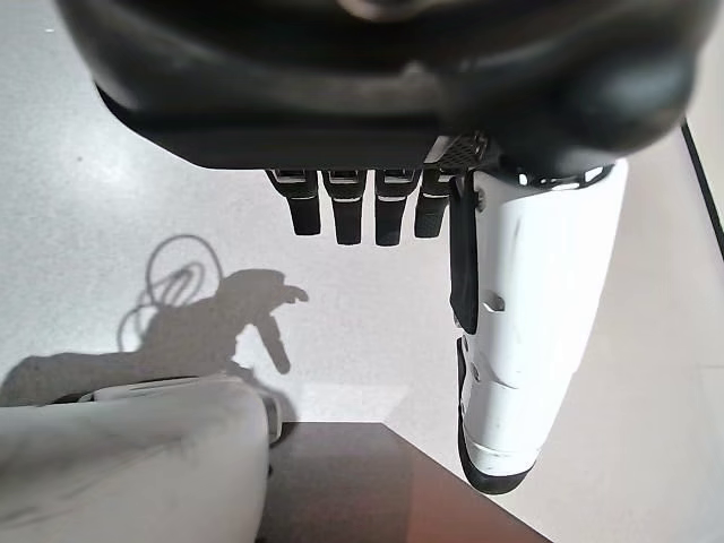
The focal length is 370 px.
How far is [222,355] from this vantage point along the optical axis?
54.2cm

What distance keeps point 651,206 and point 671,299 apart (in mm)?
312

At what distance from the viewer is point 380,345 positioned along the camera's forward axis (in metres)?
0.662

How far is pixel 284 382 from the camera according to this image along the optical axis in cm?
57.0

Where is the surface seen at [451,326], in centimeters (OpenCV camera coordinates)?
(15.8, 12.0, 74.4)

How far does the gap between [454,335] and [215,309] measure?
17.57 inches

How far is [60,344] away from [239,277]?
0.762ft

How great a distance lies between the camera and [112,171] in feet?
1.787

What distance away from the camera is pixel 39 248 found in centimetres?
47.8

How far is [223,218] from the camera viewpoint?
59.9 cm

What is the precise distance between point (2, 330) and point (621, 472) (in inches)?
44.58

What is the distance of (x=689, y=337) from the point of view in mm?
1112

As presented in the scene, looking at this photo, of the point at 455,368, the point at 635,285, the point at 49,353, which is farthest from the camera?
the point at 635,285

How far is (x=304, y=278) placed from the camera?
2.081 feet

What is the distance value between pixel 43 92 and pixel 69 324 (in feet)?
1.141

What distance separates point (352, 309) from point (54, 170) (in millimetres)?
482

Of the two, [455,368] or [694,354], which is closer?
[455,368]

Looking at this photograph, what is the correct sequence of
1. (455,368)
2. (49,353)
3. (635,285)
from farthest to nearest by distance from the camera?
(635,285)
(455,368)
(49,353)

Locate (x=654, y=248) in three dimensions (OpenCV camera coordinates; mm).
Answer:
(883, -58, 1161)

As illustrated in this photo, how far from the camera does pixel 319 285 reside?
0.643m

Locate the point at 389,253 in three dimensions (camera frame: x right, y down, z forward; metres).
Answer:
(0.032, -0.025, 0.734)

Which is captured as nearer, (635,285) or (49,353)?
(49,353)
